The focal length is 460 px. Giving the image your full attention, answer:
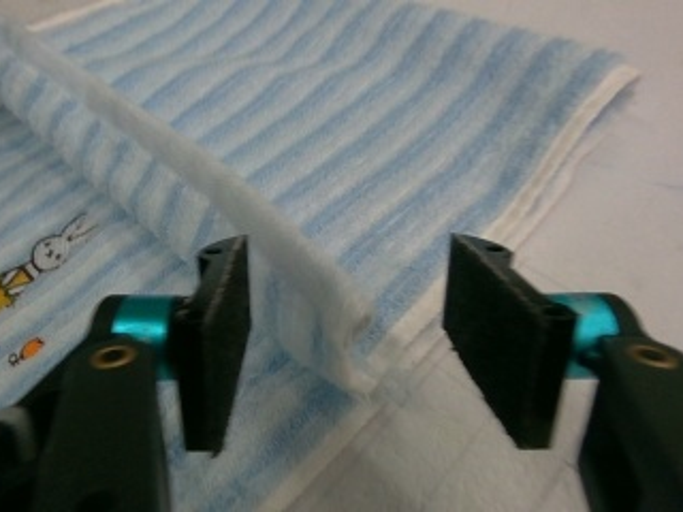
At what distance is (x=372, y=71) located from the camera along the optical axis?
23.0 centimetres

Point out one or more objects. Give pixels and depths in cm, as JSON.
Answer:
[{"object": "light blue striped towel", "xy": [329, 97], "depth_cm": 22.0}]

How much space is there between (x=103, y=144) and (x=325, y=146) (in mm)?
91

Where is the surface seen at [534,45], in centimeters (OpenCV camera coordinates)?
(8.5, -9.4, 21.4)

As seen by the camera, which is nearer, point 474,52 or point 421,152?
point 421,152

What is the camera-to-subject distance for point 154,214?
6.47 inches

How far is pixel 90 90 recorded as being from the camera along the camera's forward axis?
0.182 metres

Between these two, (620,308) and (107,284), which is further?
(107,284)

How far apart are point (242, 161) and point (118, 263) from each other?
0.216 ft

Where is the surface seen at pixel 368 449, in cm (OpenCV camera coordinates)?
(0.7, 5.2, 12.5)

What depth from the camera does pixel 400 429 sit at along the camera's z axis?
5.04 inches

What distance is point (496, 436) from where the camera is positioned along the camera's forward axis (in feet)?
0.415

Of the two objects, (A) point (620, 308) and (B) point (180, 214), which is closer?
(A) point (620, 308)

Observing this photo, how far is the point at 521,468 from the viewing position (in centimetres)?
12.2

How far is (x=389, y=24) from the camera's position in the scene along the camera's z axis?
0.256 metres

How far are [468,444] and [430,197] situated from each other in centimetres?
8.9

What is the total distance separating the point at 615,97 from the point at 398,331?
0.148 metres

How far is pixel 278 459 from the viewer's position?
0.122 metres
